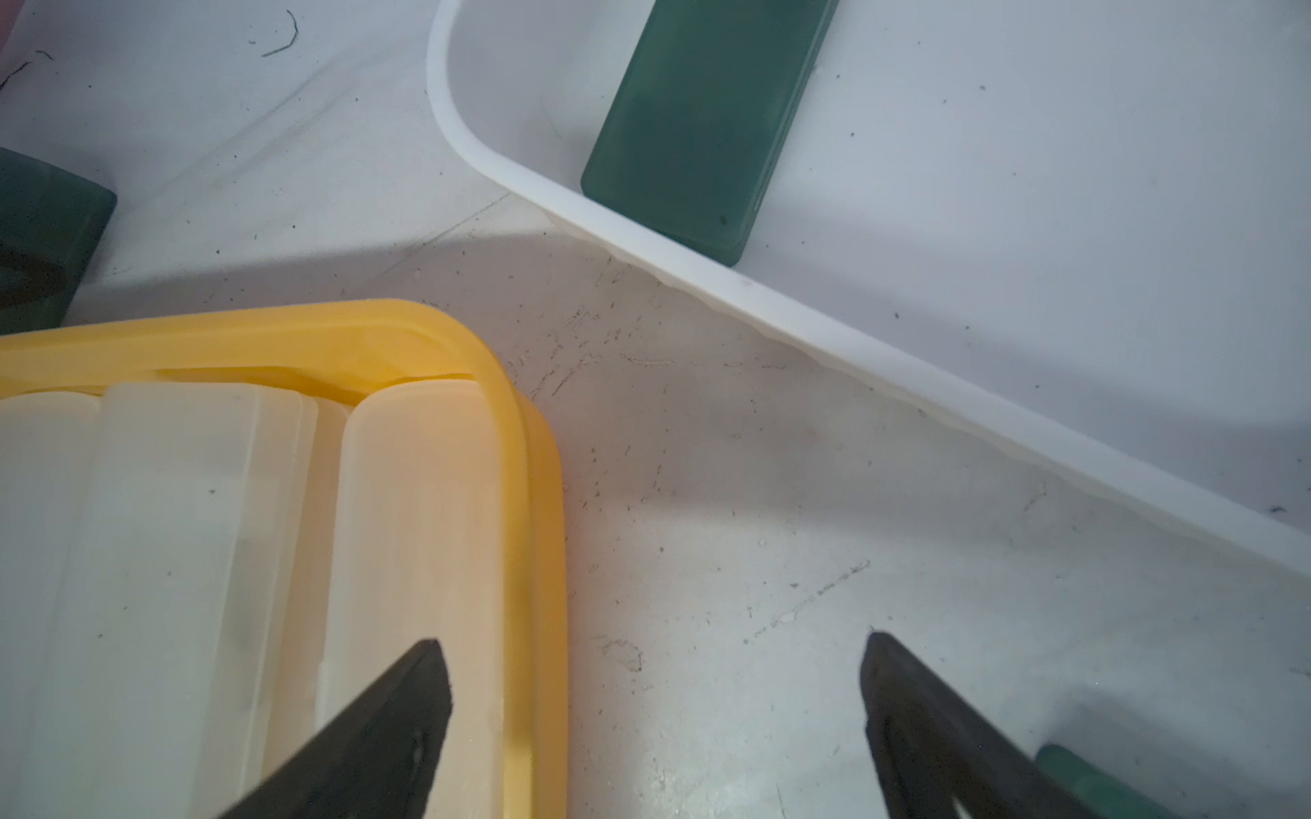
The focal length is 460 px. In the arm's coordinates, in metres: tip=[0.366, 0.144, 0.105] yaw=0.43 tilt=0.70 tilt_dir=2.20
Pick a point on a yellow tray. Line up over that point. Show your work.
Yellow tray: pixel (339, 351)
Spot straight below the gripper: (688, 591)
Gap right in the image ~ -0.115 m
Gap up in the image ~ 0.079 m
Image right, in the arm's axes = (cos(yaw), sin(yaw)) = (cos(0.43), sin(0.43)) = (0.909, 0.417)
Image up, in the arm's axes = (-sin(yaw), cos(yaw)) = (-0.417, 0.909)
Move = gap right * image right + gap up * image up = -0.115 * (0.909, 0.417) + 0.079 * (-0.417, 0.909) = (-0.137, 0.024) m
Goal = tip + move = (0.366, 0.144) + (-0.137, 0.024) = (0.229, 0.168) m
Distance to move = sqrt((-0.137)**2 + 0.024**2) = 0.139 m
Lined up before moving (within 0.02 m)? 0.139 >= 0.02, so no
